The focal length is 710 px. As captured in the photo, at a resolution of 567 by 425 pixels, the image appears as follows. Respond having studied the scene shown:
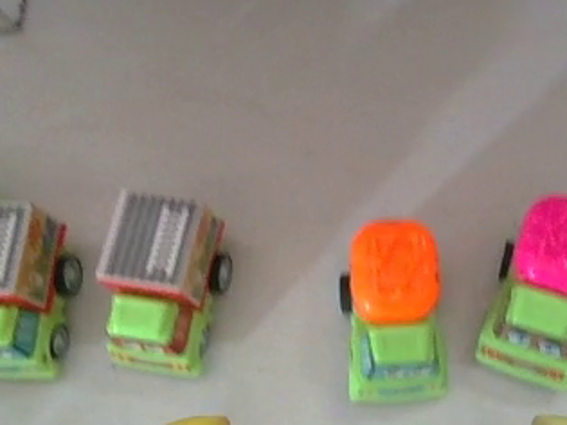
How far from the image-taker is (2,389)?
0.242 metres

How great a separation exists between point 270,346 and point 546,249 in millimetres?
93

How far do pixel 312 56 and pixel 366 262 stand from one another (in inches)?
3.99

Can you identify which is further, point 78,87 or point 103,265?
point 78,87

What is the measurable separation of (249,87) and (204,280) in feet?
0.268

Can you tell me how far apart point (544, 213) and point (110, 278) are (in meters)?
0.126

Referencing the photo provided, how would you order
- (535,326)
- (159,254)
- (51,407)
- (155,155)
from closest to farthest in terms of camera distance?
(535,326)
(159,254)
(51,407)
(155,155)

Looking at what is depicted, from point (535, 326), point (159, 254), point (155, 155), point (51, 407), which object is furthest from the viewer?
point (155, 155)

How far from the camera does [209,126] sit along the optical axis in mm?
265

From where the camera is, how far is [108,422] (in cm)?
23.2

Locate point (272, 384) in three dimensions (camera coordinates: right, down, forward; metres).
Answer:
(-0.003, 0.054, 0.226)

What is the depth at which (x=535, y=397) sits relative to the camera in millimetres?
209

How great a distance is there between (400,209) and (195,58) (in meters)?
0.101

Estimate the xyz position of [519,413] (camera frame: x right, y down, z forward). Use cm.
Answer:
(7.2, 6.1, 20.9)

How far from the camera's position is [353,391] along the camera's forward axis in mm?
210

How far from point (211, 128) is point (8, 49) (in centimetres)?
9.4

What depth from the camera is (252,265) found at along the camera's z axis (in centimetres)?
24.2

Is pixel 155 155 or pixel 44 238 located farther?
pixel 155 155

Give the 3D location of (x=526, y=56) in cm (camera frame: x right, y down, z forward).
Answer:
(9.0, -5.8, 25.2)

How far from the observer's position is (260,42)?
0.275 meters

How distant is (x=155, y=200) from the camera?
216 millimetres

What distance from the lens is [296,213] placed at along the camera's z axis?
9.69 inches

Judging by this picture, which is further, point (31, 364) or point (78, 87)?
point (78, 87)
